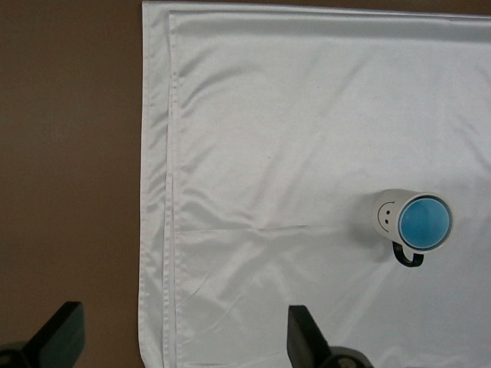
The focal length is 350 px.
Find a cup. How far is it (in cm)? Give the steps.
Location: (416, 219)
Edge pixels: (385, 190), (438, 248)
Size in the image = √((438 − 385)² + (248 − 190)²) = 79 px
Actual size ≈ 11.9 cm
Distance = focal length × actual size ÷ size in the image = 350 × 11.9 ÷ 79 = 52.7 cm
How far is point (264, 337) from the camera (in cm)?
62.3
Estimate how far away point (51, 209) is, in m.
0.58
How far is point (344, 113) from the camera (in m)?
0.58
